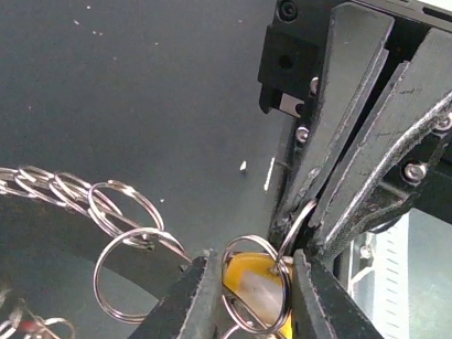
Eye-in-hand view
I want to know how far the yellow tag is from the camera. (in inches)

4.1

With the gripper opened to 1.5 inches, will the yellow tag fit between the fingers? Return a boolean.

True

